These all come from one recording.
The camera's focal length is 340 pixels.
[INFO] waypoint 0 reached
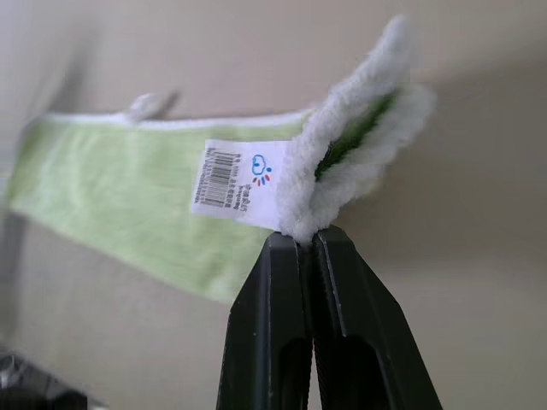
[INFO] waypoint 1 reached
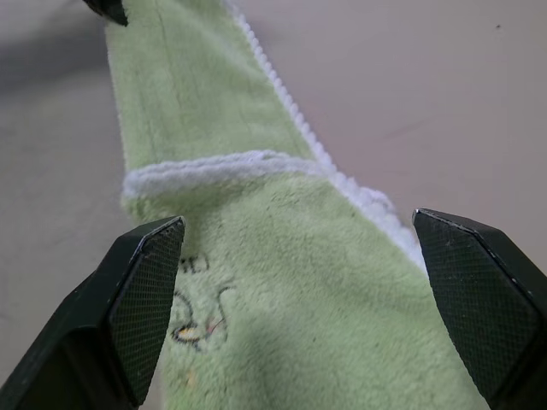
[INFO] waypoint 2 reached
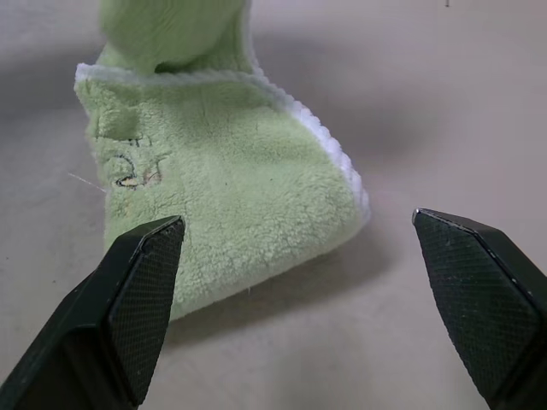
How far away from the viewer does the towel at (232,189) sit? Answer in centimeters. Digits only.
15.5
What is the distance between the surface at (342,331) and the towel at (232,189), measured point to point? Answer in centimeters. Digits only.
8.2
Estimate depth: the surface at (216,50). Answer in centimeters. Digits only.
19.5
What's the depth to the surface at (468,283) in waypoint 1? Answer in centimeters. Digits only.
7.5
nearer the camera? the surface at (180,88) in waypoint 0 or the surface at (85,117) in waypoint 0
surface at (180,88) in waypoint 0
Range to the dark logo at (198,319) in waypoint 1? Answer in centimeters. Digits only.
12.4
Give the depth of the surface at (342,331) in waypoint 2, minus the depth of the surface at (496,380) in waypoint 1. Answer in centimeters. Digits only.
8.5
